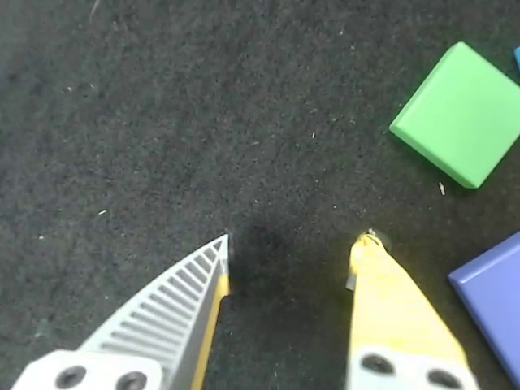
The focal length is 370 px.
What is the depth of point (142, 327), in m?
0.086
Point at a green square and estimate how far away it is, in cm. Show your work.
Location: (463, 110)
Edge pixels: (430, 161), (500, 71)
Size in pixels = sqrt((500 - 430)^2 + (161 - 71)^2) = 114 px
Real size ≈ 3.5 cm
Distance from the camera = focal length * real size / size in pixels = 370 * 3.5 / 114 = 11.4 cm
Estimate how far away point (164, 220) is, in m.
0.132
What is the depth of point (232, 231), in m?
0.132
